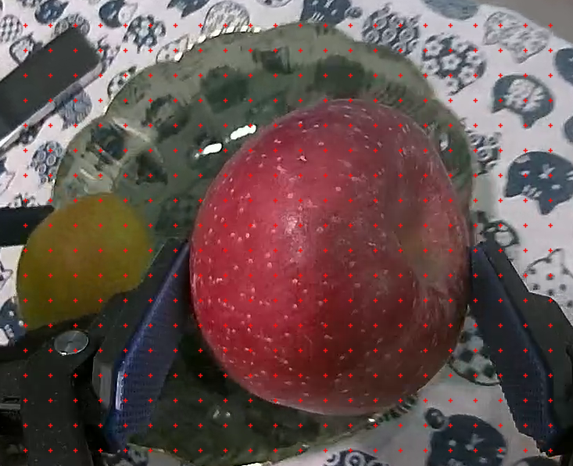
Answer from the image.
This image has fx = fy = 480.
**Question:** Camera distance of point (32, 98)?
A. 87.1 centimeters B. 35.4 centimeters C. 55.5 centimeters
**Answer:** B

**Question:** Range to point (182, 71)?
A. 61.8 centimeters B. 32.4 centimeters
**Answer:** B

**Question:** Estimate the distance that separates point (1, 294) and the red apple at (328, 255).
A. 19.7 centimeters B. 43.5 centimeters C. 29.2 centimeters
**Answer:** C

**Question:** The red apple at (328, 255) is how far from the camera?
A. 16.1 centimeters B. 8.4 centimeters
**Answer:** B

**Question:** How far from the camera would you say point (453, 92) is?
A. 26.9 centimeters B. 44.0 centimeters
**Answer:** A

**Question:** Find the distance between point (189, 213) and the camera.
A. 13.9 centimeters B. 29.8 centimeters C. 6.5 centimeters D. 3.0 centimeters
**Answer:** B

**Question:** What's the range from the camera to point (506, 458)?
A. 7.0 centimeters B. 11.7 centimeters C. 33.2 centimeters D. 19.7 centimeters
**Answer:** D

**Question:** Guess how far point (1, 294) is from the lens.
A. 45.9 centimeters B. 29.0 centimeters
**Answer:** B

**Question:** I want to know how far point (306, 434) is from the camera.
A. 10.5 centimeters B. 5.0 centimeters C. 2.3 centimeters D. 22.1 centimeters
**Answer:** D

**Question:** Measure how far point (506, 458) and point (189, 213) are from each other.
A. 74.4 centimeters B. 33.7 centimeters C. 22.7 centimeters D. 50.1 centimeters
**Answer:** C

